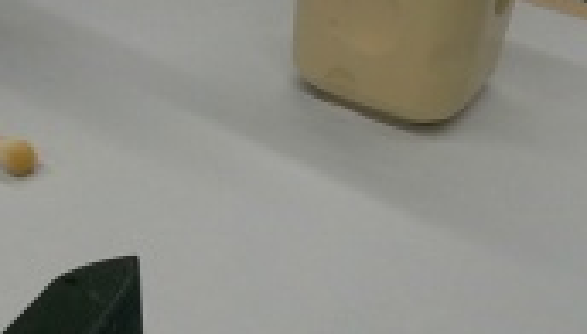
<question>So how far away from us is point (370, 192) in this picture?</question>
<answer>about 0.285 meters</answer>
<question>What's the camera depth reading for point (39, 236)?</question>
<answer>about 0.248 meters</answer>
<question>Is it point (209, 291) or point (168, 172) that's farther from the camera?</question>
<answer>point (168, 172)</answer>
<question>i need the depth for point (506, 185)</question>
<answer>about 0.297 meters</answer>
